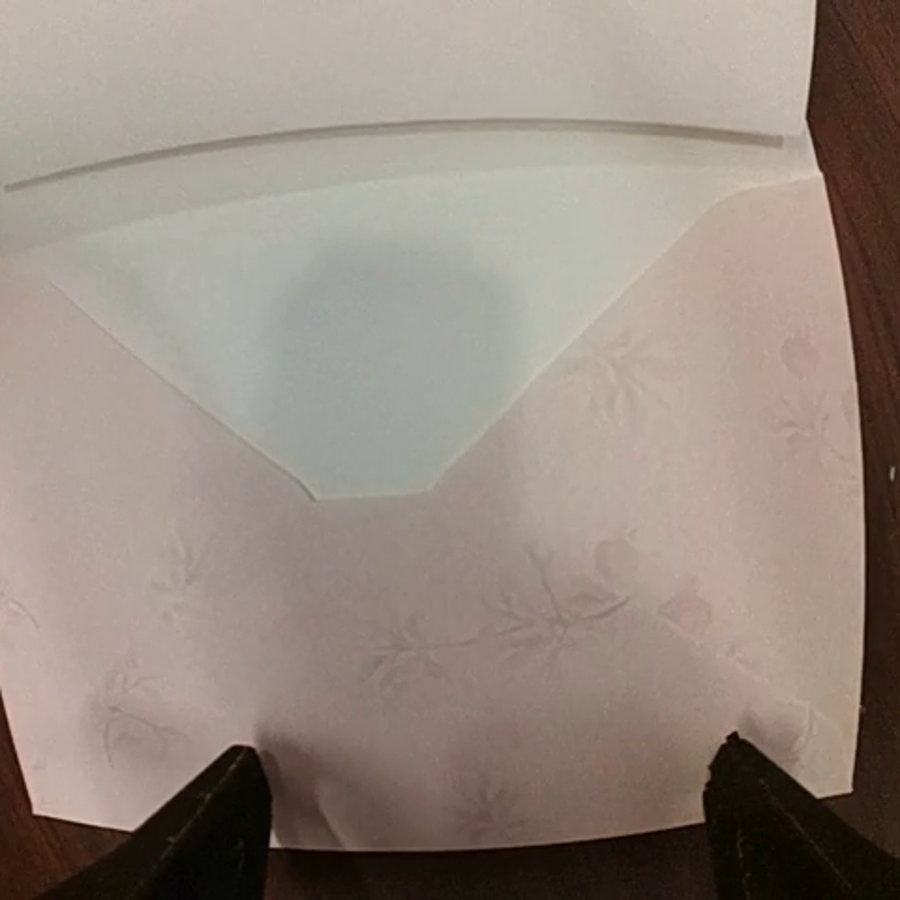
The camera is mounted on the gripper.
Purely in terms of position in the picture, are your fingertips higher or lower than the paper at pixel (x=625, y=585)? lower
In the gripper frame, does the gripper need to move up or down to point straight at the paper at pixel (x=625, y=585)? up
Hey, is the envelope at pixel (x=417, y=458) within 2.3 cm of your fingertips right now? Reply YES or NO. NO
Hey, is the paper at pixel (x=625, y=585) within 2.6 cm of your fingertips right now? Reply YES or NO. NO
